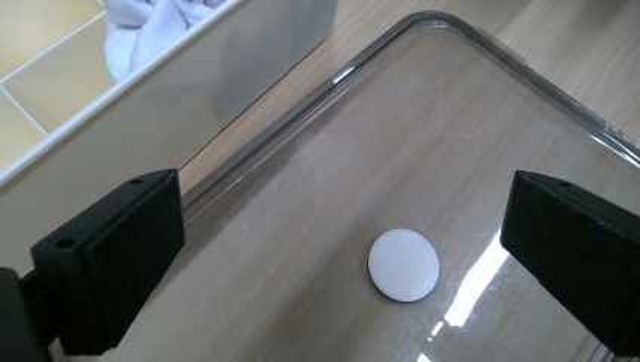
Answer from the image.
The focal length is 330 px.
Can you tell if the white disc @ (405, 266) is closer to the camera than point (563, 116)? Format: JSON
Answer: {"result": true}
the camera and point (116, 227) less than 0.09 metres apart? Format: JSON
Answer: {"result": true}
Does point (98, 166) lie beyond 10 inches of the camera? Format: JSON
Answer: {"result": false}
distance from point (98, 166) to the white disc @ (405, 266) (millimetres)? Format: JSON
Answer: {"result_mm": 141}
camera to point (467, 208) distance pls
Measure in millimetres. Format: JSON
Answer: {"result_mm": 179}
